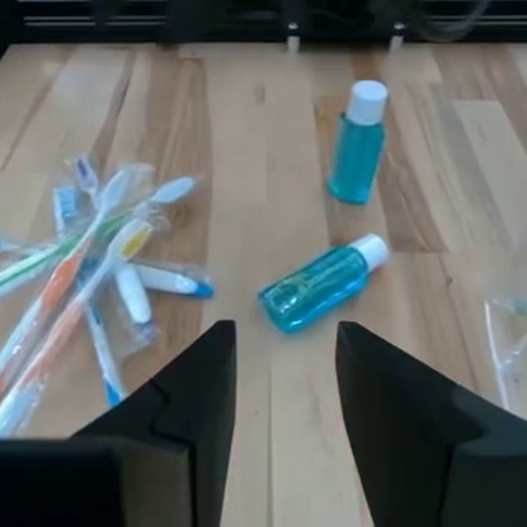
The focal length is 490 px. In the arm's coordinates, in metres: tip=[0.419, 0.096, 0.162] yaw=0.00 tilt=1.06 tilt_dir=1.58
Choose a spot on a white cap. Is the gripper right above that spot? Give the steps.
White cap: at (369, 91)
Where the gripper would land: (268, 520)
Offset right in the picture ≈ 0.070 m
Offset up in the picture ≈ 0.228 m
Picture right, in the arm's axes = (cos(yaw), sin(yaw)) = (cos(0.00), sin(0.00)) = (1.000, 0.000)
Picture up, in the arm's axes = (-sin(yaw), cos(yaw)) = (0.000, 1.000)
Move = offset right × picture right + offset up × picture up = 0.070 × (1.000, 0.000) + 0.228 × (0.000, 1.000) = (0.070, 0.228) m
Goal = tip + move = (0.419, 0.096) + (0.070, 0.228) = (0.489, 0.324) m
Distance to move = √(0.070² + 0.228²) = 0.239 m
Lined up (within 0.02 m)? 0.239 ≥ 0.02, so no
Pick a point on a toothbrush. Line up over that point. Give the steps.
Toothbrush: at (20, 399)
Where the gripper would land: (268, 520)
Offset right in the picture ≈ -0.141 m
Offset up in the picture ≈ 0.062 m
Picture right, in the arm's axes = (cos(yaw), sin(yaw)) = (cos(0.00), sin(0.00)) = (1.000, 0.000)
Picture up, in the arm's axes = (-sin(yaw), cos(yaw)) = (0.000, 1.000)
Move = offset right × picture right + offset up × picture up = -0.141 × (1.000, 0.000) + 0.062 × (0.000, 1.000) = (-0.141, 0.062) m
Goal = tip + move = (0.419, 0.096) + (-0.141, 0.062) = (0.278, 0.158) m
Distance to move = √((-0.141)² + 0.062²) = 0.154 m
Lined up to begin with (within 0.02 m)? 0.154 ≥ 0.02, so no
